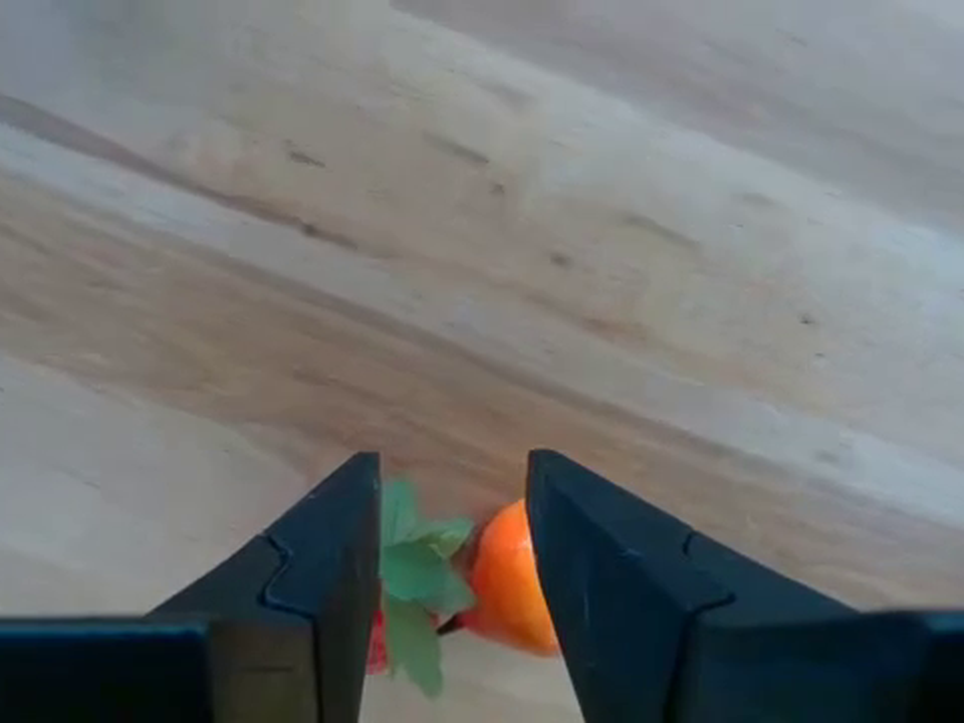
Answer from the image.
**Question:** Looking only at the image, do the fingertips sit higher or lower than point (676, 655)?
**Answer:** higher

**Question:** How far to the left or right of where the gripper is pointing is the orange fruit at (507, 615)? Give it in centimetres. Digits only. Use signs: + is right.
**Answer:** 1.0

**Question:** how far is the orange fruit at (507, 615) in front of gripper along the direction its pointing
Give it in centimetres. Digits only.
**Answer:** 0.8

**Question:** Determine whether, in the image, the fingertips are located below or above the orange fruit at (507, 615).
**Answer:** above

